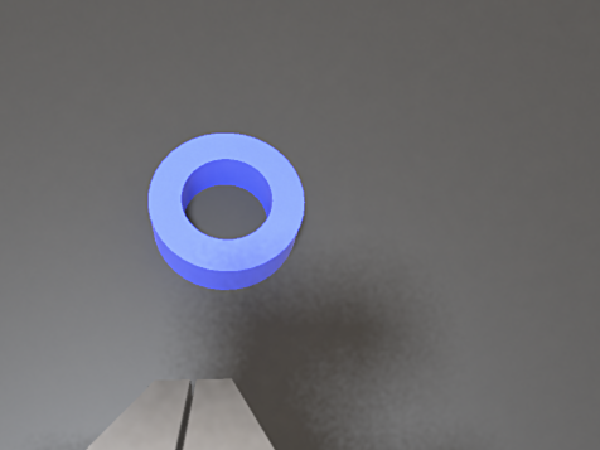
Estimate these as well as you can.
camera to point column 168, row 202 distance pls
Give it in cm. Roughly 19.6 cm.
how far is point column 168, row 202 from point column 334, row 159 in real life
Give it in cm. Roughly 7.4 cm.
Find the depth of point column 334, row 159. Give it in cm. Roughly 23.5 cm.
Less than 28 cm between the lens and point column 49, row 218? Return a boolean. True
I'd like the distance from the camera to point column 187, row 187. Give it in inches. Roughly 8.1 in.
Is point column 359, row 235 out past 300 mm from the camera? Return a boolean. False
